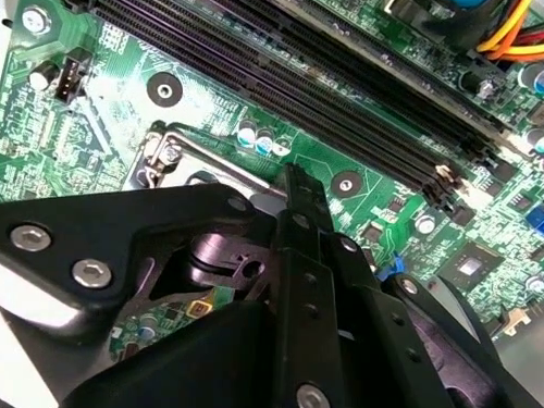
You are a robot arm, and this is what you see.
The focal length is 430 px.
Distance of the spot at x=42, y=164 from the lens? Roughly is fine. Its depth is about 16 cm.
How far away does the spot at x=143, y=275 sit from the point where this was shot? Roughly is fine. Roughly 10 cm from the viewpoint.
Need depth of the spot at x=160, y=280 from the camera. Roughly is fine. About 11 cm from the camera.
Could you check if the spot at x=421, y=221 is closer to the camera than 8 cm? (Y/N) N.
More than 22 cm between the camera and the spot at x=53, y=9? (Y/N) N.
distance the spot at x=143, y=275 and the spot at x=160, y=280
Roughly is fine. 1 cm
